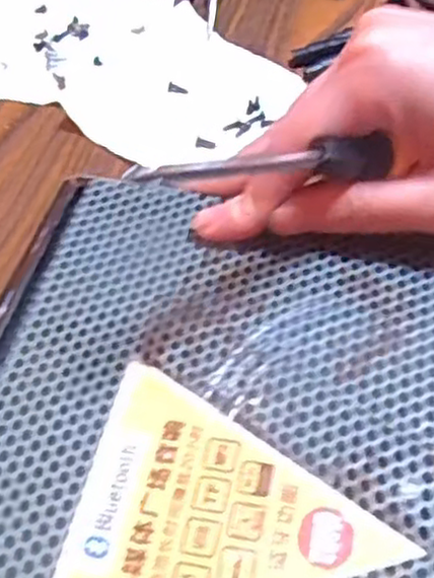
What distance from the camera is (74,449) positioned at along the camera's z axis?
215 mm

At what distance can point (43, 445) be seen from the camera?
0.218m

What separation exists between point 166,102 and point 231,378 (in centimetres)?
23.8

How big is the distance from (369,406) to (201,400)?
4.3 cm

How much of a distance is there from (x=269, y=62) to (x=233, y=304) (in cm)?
23.7

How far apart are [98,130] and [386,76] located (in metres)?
0.238

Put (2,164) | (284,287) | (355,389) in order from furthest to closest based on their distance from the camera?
(2,164)
(284,287)
(355,389)

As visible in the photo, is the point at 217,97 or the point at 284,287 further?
the point at 217,97

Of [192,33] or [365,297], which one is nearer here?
[365,297]

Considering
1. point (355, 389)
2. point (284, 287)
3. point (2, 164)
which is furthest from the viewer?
point (2, 164)

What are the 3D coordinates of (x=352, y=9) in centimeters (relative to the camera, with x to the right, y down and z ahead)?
(8.3, -17.1, 43.2)

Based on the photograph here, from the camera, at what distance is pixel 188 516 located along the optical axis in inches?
7.38

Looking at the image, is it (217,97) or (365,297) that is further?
(217,97)

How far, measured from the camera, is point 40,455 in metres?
0.217

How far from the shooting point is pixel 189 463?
0.639 feet

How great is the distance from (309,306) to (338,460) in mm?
45

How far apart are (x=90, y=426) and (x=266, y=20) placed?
30.2 centimetres

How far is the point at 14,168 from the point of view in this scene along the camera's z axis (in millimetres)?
387

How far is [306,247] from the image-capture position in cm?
22.4

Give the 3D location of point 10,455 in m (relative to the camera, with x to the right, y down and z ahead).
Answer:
(-0.055, 0.043, 0.218)

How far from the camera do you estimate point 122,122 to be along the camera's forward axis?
39.9cm

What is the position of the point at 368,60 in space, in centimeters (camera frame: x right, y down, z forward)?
(4.0, -6.0, 18.7)

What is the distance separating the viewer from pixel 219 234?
0.741 feet
